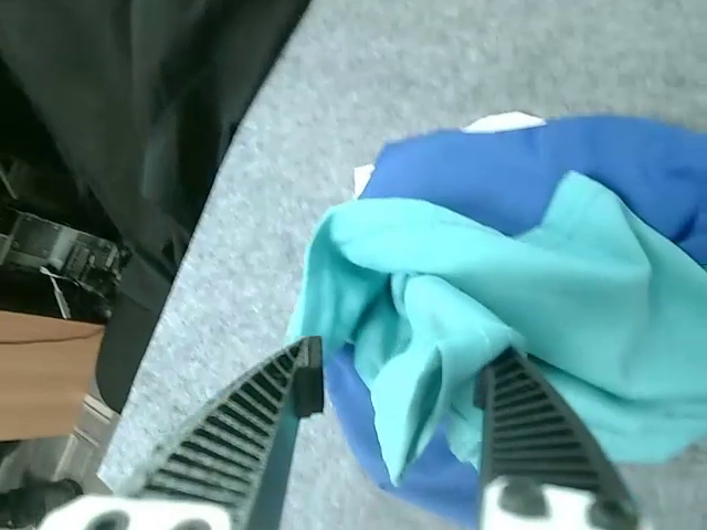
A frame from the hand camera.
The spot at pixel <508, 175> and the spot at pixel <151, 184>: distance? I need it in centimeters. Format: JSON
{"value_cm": 32.4}
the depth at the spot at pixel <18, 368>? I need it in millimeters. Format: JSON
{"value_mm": 1354}
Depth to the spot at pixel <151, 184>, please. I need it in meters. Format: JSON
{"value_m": 0.454}
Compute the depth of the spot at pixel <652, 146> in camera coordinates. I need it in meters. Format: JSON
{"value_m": 0.251}
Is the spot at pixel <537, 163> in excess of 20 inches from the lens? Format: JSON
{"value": false}
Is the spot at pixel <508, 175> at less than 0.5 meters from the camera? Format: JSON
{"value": true}
